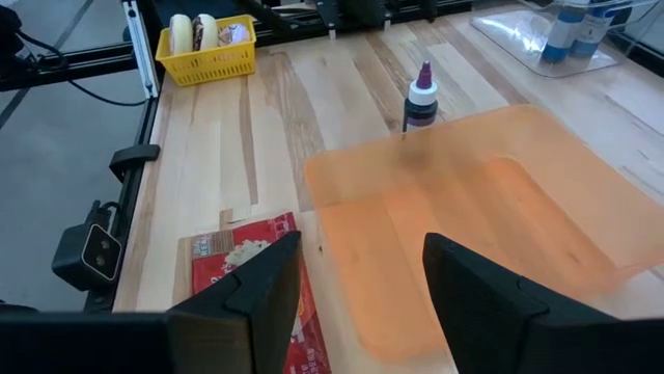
For a loop over y counting up from 0 in top-left-origin pixel coordinates, which is reached first, the red popcorn packet at pixel (x=254, y=235) or the small violet food-colour bottle at pixel (x=420, y=109)?
Answer: The small violet food-colour bottle
From the camera's view, is the claim 'the small violet food-colour bottle at pixel (x=420, y=109) is not left of the red popcorn packet at pixel (x=254, y=235)' mistaken?
Answer: No
Which side of the frame, left or right, would you cut away to lose the red popcorn packet at pixel (x=254, y=235) while keeping the small violet food-colour bottle at pixel (x=420, y=109)?
Answer: Left
In pixel coordinates where y counts downward from the top row, which of the red popcorn packet at pixel (x=254, y=235) or the small violet food-colour bottle at pixel (x=420, y=109) has the smaller y value?
Answer: The small violet food-colour bottle
